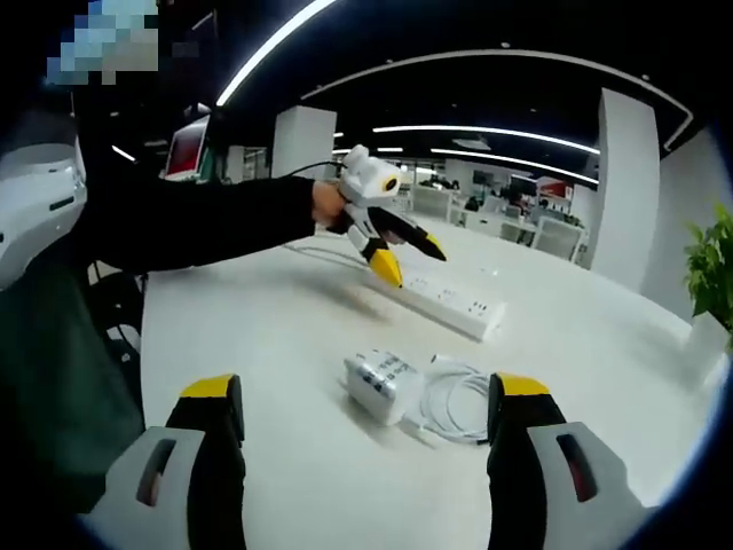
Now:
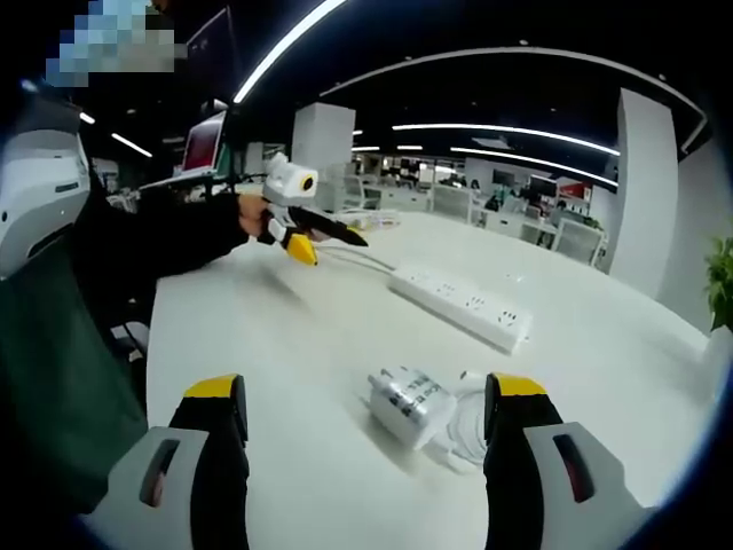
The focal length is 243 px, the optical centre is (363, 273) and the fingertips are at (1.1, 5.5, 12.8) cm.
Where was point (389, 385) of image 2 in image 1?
[363, 366]
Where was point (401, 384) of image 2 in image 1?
[373, 364]
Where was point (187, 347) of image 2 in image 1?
[178, 346]
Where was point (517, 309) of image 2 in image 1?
[489, 301]
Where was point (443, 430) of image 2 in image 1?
[415, 407]
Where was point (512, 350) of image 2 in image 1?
[482, 337]
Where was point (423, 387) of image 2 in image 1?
[393, 367]
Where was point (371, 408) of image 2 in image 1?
[348, 389]
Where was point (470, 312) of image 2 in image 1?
[440, 302]
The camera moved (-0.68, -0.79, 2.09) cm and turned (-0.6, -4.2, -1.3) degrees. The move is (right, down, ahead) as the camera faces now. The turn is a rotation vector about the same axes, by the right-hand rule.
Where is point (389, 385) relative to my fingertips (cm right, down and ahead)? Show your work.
In image 1: (363, 366)
Lens distortion: too large to triangulate
Estimated depth ≈ 13.6 cm
Right of the camera ≈ 1.6 cm
Down from the camera ≈ 6.8 cm
From the fingertips = (right, down, depth) - fingertips = (1.6, 6.8, 13.6) - (1.1, 5.5, 12.8) = (0.5, 1.3, 0.8) cm
If I closed now, would that point be between the fingertips? maybe
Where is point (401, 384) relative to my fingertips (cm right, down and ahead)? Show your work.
In image 1: (373, 364)
Lens distortion: too large to triangulate
Estimated depth ≈ 13.6 cm
Right of the camera ≈ 2.3 cm
Down from the camera ≈ 6.8 cm
From the fingertips = (right, down, depth) - fingertips = (2.3, 6.8, 13.6) - (1.1, 5.5, 12.8) = (1.2, 1.3, 0.8) cm
If I closed now, would that point be between the fingertips? maybe
